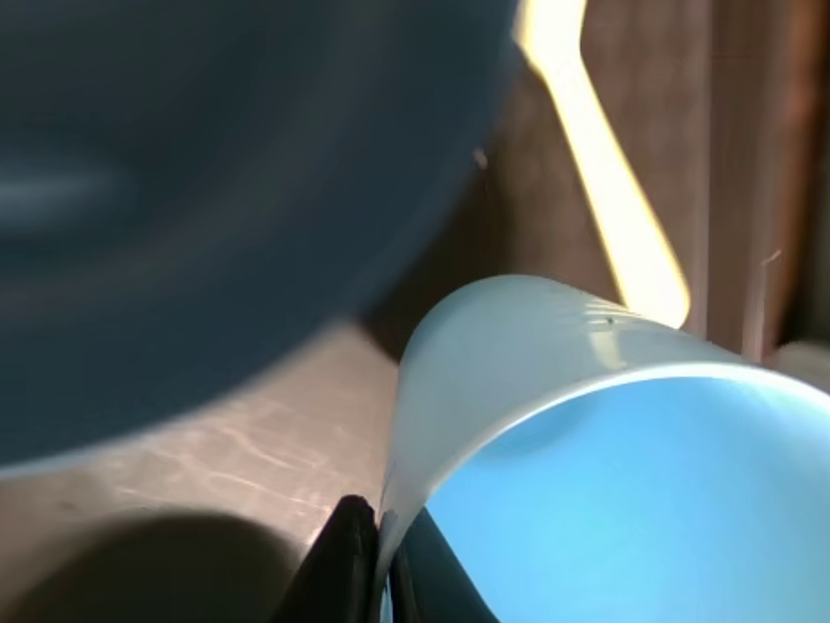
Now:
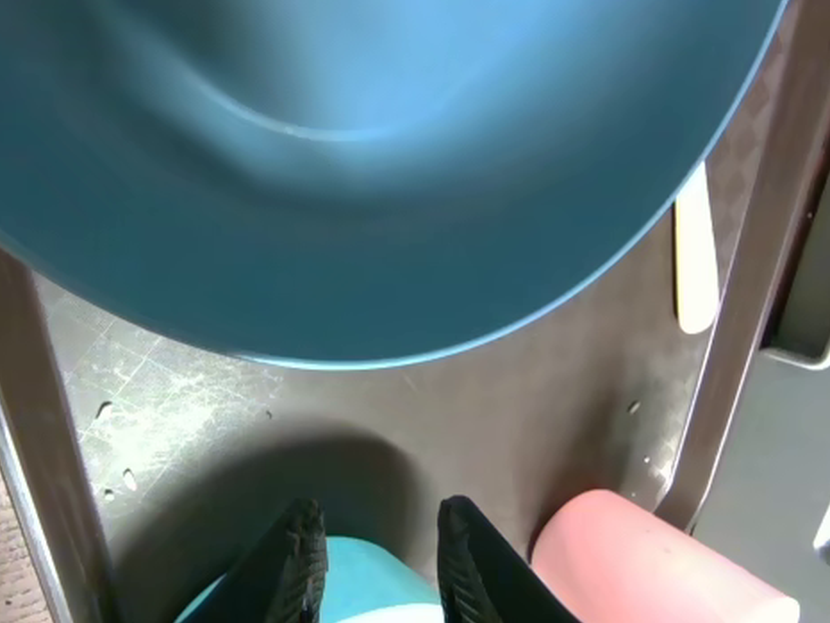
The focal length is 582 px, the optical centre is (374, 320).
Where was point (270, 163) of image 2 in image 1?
out of view
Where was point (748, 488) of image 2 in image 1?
hidden
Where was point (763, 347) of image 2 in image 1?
[778, 345]
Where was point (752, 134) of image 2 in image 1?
[682, 89]
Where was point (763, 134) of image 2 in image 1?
[699, 86]
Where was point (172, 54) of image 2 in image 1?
out of view
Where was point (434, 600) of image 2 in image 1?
out of view
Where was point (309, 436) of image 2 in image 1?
[133, 525]
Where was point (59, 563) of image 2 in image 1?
out of view
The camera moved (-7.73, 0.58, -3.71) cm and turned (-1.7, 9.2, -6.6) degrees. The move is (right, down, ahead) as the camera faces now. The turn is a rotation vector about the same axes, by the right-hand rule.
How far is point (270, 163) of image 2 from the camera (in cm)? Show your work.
In image 1: out of view, so can't triangulate
Depth by eye ≈ 14.2 cm
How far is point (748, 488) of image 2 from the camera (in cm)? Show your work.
In image 1: hidden, so can't triangulate
Depth by eye ≈ 32.2 cm
